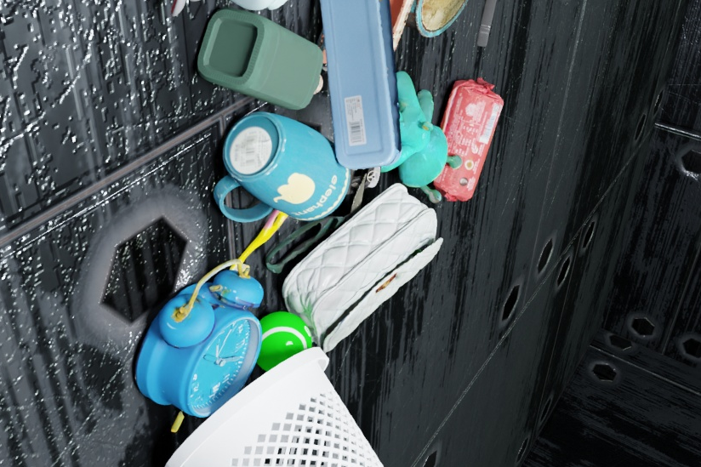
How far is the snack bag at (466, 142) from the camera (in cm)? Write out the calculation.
Edge pixels: (483, 79), (444, 198)
Physical size ≈ 17.2 cm
Size in the image = √((483 - 444)² + (198 - 79)²) = 125 px
Focal length ≈ 780 px
Depth = focal length · physical size / size in the image = 780 · 17.2 / 125 = 107.3 cm
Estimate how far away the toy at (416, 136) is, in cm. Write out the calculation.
Edge pixels: (398, 71), (437, 202)
Physical size ≈ 16.8 cm
Size in the image = √((437 - 398)² + (202 - 71)²) = 137 px
Depth = focal length · physical size / size in the image = 780 · 16.8 / 137 = 95.6 cm
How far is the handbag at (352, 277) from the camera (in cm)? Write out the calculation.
Edge pixels: (304, 322), (432, 208)
Physical size ≈ 19.5 cm
Size in the image = √((432 - 304)² + (322 - 208)²) = 171 px
Depth = focal length · physical size / size in the image = 780 · 19.5 / 171 = 88.9 cm
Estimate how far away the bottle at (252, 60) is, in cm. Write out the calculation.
Edge pixels: (201, 39), (322, 80)
Physical size ≈ 10.7 cm
Size in the image = √((322 - 201)² + (80 - 39)²) = 128 px
Depth = focal length · physical size / size in the image = 780 · 10.7 / 128 = 65.2 cm
